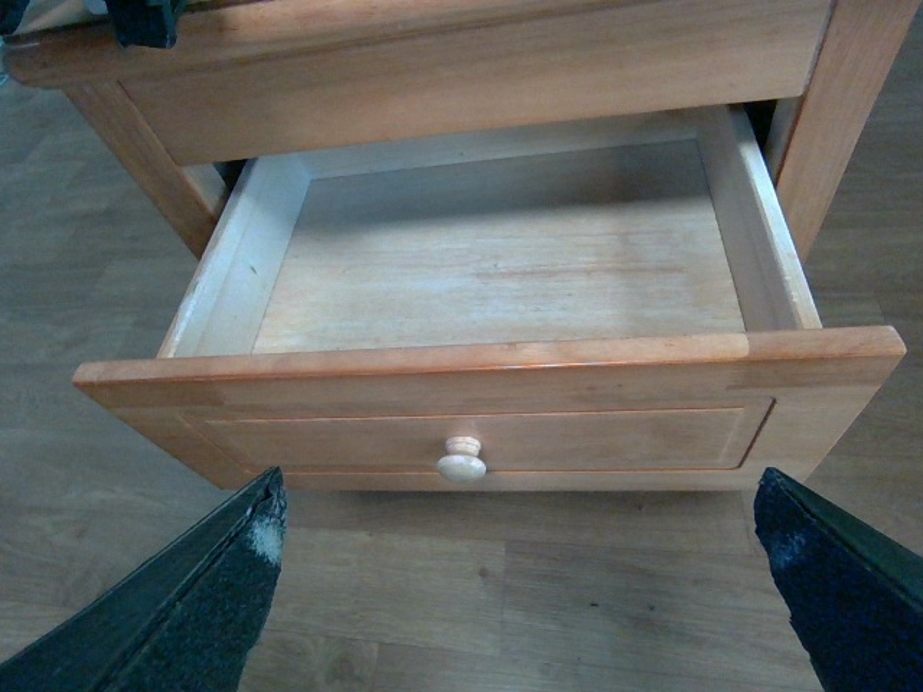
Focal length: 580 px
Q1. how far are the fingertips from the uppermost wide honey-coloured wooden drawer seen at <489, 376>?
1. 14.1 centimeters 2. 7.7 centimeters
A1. 1

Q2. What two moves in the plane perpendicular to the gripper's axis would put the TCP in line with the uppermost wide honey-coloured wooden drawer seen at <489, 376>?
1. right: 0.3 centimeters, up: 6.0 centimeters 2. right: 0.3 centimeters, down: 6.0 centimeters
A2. 2

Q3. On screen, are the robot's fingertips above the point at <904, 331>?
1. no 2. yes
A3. 1

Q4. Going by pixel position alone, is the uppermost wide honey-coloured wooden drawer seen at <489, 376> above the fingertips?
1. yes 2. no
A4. 1

